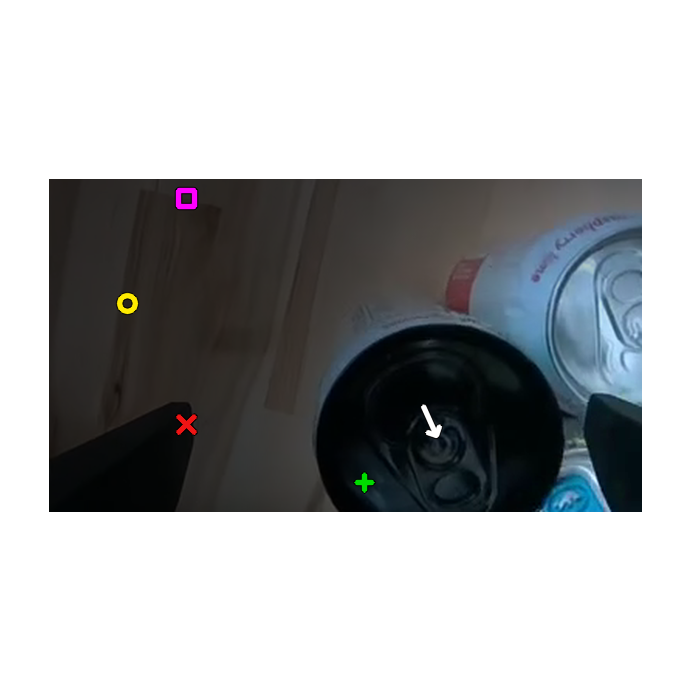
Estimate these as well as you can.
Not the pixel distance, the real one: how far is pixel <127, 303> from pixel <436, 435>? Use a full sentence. The estimated distance from pixel <436, 435> to pixel <127, 303> is 8.1 in.
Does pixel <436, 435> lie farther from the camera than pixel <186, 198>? no
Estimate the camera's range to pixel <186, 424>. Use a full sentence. Pixel <186, 424> lies at roughly 4.0 in from the camera.
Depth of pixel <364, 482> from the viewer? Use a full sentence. From the lens, pixel <364, 482> is about 4.5 in away.
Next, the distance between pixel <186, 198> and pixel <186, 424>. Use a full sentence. The segment joining pixel <186, 198> and pixel <186, 424> has a length of 7.2 in.
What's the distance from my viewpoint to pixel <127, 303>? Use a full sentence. The distance from the camera to pixel <127, 303> comes out to 10.3 in.
